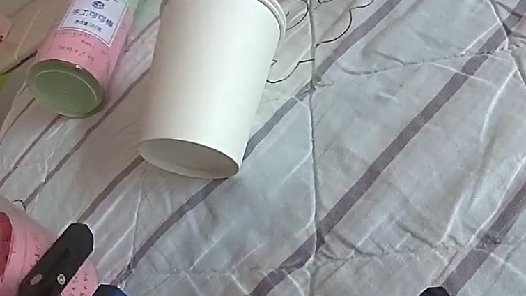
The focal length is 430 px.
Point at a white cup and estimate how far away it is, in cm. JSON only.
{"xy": [221, 31], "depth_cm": 20.2}
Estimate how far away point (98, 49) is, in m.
0.29
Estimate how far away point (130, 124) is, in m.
0.28
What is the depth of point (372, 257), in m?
0.17
